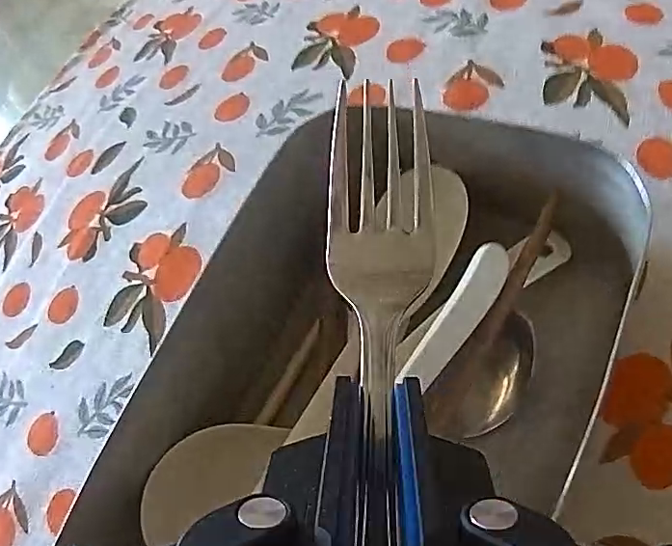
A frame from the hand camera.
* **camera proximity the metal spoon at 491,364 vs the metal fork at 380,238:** The metal fork
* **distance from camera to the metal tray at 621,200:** 16.2 cm
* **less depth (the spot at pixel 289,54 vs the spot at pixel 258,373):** The spot at pixel 258,373
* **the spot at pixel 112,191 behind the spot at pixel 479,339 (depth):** 13.2 cm
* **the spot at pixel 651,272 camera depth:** 19.0 cm
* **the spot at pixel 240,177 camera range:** 27.9 cm
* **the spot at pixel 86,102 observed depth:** 37.3 cm
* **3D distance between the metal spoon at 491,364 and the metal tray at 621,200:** 6.4 cm
